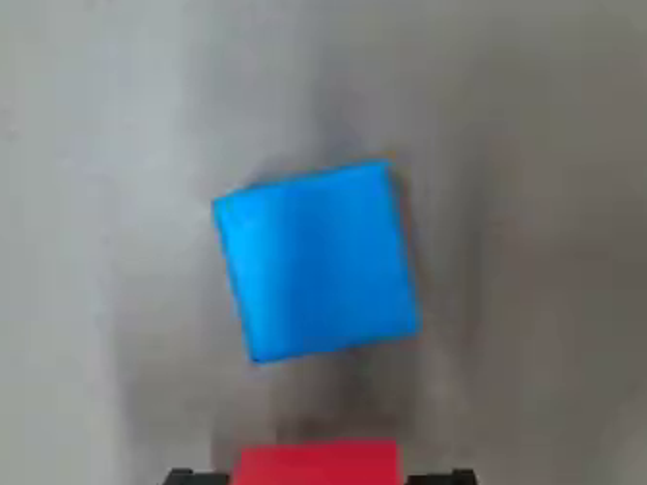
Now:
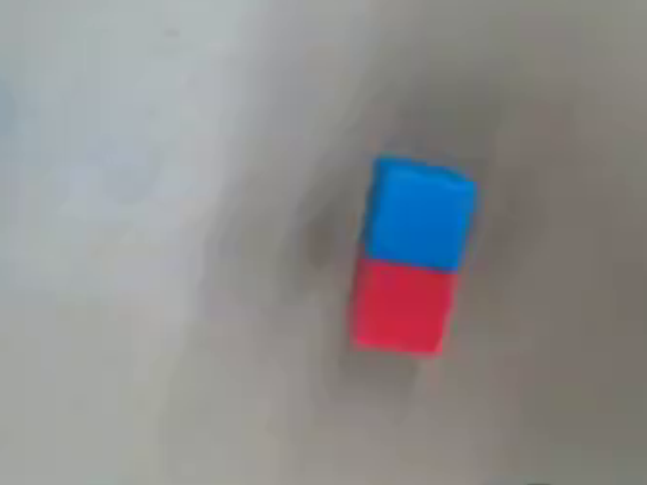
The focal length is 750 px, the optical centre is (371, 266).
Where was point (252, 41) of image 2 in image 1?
[1, 70]
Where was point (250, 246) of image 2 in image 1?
[134, 381]
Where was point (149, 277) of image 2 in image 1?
[10, 483]
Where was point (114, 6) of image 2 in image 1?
out of view
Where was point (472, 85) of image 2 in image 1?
out of view
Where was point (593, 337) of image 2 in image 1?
out of view
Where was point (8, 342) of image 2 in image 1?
out of view
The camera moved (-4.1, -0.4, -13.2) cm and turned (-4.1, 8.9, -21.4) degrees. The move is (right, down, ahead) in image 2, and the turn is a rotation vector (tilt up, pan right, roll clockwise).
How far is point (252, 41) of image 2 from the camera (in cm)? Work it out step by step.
In image 1: (1, 70)
Lens distortion: small
Corrected for the turn = (1, 70) rotated by (4.1, -8.9, 21.4) degrees = (-44, -168)
Parallax in x = -44 - 252 = -296 px
Pixels from centre = -44 - 371 = -415 px
Depth = (focal length · move right - pixels from centre · move ahead) / parallax = (750 · (-4.1) - (-415) · (-13.2)) / (-296) = (-3075 - 5478) / (-296) = -8553 / (-296) = 28.9 cm
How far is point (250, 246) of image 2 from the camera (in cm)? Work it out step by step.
In image 1: (134, 381)
Lens distortion: small
Corrected for the turn = (134, 381) rotated by (4.1, -8.9, 21.4) degrees = (-16, 211)
Parallax in x = -16 - 250 = -266 px
Pixels from centre = -16 - 371 = -387 px
Depth = (focal length · move right - pixels from centre · move ahead) / parallax = (750 · (-4.1) - (-387) · (-13.2)) / (-266) = (-3075 - 5108.4) / (-266) = -8183.4 / (-266) = 30.8 cm
